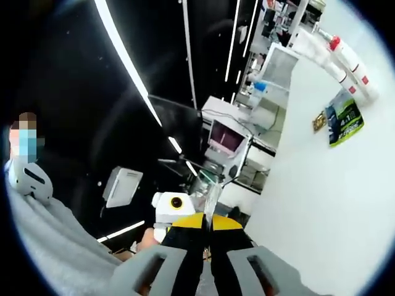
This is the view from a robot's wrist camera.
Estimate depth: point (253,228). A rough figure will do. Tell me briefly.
It's roughly 0.4 metres from the lens.
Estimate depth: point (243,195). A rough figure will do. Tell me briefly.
It's roughly 1.7 metres from the lens.
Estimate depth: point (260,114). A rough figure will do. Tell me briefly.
It's roughly 3.2 metres from the lens.
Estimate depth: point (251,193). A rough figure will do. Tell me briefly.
It's roughly 1.7 metres from the lens.
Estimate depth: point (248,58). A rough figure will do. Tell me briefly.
It's roughly 4.7 metres from the lens.
